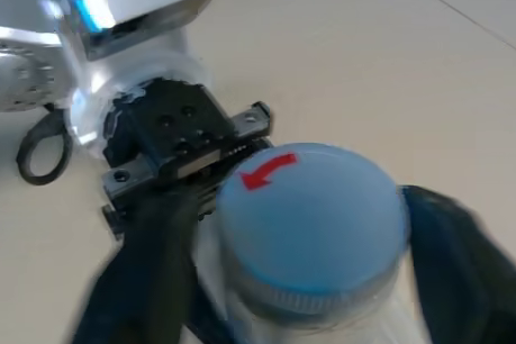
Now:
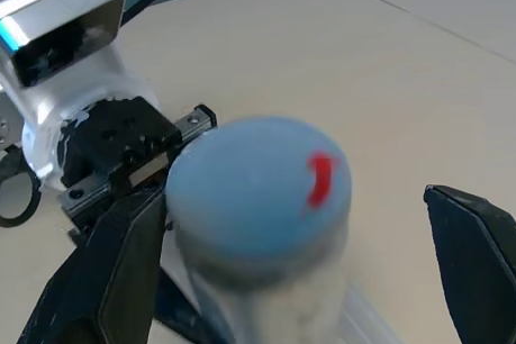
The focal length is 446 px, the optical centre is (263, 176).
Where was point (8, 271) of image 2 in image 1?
[30, 229]
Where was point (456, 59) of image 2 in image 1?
out of view
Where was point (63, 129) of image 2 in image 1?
[115, 101]
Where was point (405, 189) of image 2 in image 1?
hidden
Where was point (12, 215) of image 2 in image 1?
[42, 172]
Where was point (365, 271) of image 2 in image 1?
[399, 295]
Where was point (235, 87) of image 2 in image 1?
[284, 76]
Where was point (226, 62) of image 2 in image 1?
[278, 48]
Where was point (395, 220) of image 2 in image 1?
hidden
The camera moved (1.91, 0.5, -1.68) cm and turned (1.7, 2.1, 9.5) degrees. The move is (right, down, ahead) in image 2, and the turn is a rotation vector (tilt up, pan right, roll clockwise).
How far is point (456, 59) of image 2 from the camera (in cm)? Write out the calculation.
Match in image 1: out of view, so can't triangulate
Depth by eye: about 48.5 cm
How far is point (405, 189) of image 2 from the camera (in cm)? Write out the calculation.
Match in image 1: hidden, so can't triangulate
Depth by eye: about 34.9 cm
